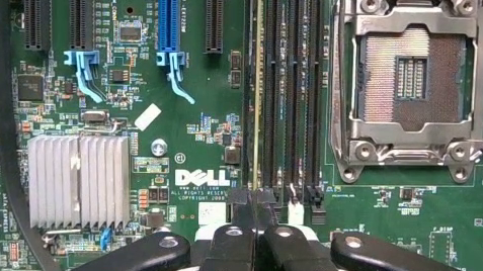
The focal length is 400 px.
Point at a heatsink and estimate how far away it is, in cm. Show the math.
Position in the image: (79, 174)
Opposite edges: (28, 182), (129, 182)
Size in pixels = 129 - 28 = 101 px
Real size ≈ 4.5 cm
Distance from the camera = focal length * real size / size in pixels = 400 * 4.5 / 101 = 17.8 cm
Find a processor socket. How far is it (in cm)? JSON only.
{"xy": [409, 52], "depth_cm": 19.0}
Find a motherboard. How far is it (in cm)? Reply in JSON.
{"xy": [247, 9], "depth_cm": 18.9}
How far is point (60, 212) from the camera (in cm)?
18.4
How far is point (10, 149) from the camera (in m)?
0.19
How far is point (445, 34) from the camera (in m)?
0.19
